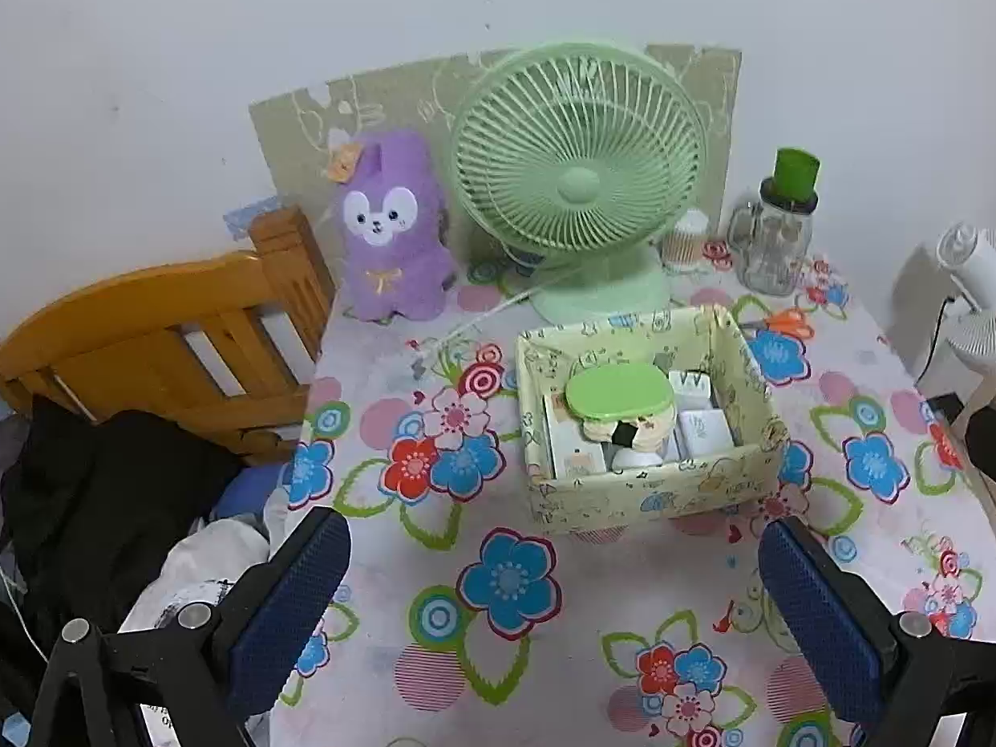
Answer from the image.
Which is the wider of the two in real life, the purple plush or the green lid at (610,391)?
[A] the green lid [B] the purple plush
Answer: B
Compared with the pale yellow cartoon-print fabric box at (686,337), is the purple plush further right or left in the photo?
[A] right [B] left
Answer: B
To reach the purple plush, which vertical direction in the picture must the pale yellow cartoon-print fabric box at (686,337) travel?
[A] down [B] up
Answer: B
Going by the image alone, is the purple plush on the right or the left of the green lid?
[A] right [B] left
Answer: B
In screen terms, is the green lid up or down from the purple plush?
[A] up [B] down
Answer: B
